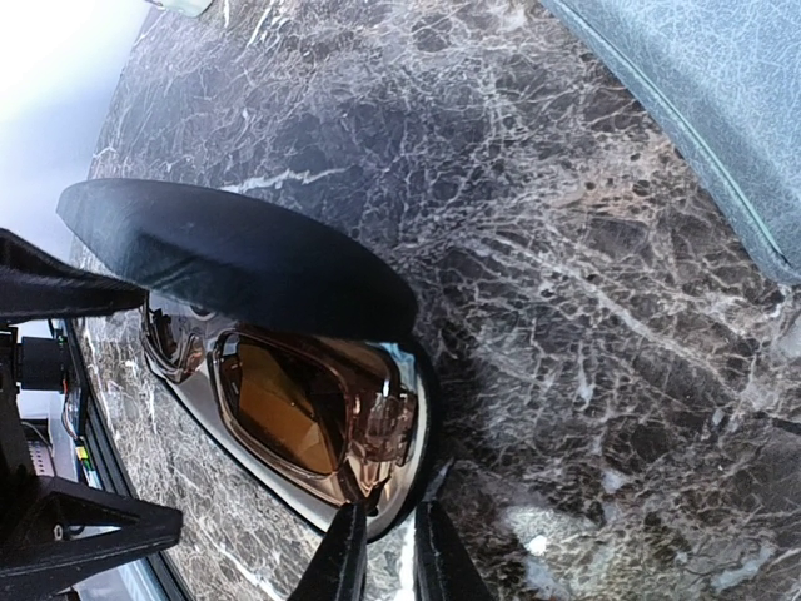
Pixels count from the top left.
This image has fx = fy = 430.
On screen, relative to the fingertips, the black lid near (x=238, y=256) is higher.
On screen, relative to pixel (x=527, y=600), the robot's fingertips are higher.
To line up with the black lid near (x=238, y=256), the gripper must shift left.
